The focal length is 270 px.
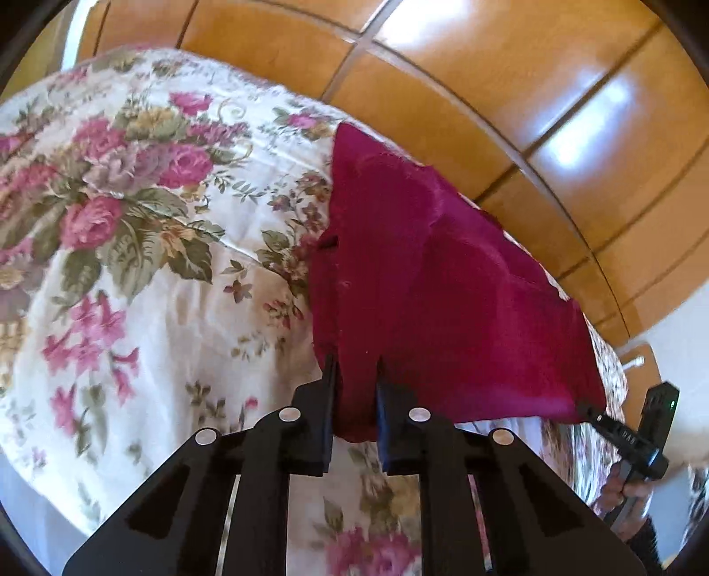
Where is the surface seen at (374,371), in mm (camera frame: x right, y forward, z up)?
(8, 109, -31)

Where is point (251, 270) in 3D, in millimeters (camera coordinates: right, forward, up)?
(-61, 153, 16)

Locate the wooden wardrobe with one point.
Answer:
(488, 67)

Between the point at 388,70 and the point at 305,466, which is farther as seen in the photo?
the point at 388,70

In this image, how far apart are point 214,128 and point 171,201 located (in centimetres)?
11.5

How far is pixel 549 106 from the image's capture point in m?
0.329

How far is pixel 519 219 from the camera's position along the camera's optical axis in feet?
1.791

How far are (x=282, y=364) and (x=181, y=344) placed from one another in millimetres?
52

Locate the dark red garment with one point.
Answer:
(443,284)

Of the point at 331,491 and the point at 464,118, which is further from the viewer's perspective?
the point at 464,118

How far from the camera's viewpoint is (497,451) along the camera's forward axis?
0.202 ft

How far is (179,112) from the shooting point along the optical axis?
0.186 meters

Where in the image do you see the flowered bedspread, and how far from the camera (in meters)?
(133, 266), 0.109 meters

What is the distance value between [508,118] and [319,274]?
0.507 metres

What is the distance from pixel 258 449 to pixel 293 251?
0.458 feet

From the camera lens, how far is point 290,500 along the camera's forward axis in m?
0.099

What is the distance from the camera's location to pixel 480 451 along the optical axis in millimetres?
66

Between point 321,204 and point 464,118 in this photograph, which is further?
point 464,118

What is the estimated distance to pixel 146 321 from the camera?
10.2 cm

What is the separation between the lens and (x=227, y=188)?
0.175 m
